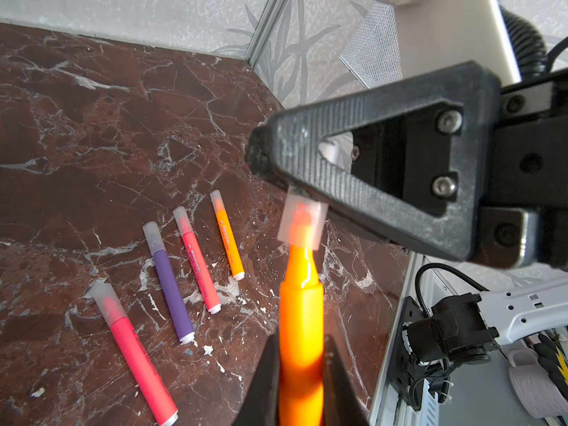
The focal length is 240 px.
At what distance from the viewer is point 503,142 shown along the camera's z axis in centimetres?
7.9

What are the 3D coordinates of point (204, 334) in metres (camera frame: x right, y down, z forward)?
(-0.088, 0.128, 0.278)

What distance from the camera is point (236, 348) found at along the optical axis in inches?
11.28

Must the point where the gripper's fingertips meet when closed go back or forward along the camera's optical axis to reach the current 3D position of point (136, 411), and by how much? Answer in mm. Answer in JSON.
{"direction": "forward", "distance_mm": 126}

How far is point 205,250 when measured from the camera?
0.33 metres

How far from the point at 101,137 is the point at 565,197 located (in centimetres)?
43.5

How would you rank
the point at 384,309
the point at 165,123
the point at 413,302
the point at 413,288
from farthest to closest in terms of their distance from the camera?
the point at 413,288
the point at 413,302
the point at 384,309
the point at 165,123

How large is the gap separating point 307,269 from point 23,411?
0.26 metres

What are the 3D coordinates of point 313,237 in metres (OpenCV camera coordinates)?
(0.010, 0.008, 0.079)

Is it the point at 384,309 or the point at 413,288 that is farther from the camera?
the point at 413,288

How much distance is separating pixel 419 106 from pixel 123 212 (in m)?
0.33

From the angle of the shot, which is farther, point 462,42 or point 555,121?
point 462,42

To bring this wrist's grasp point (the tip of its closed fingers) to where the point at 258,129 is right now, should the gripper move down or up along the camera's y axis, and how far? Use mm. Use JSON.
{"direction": "up", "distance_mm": 75}

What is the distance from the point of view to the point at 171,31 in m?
0.55

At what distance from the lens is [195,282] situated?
0.994 ft

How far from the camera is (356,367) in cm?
35.7

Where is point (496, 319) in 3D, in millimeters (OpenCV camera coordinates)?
(305, 142, 317)

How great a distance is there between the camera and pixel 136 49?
0.47m

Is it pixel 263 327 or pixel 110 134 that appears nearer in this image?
pixel 263 327

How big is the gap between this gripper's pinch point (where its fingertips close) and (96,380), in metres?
0.22

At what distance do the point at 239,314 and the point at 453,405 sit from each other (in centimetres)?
44.2

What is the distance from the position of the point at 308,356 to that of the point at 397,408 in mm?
413

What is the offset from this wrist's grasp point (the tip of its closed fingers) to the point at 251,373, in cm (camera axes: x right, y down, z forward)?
(-4.4, 12.4, 18.7)

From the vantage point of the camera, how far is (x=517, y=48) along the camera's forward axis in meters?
0.10

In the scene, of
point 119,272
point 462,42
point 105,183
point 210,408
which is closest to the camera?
point 462,42

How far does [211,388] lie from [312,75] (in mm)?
711

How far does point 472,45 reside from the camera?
96mm
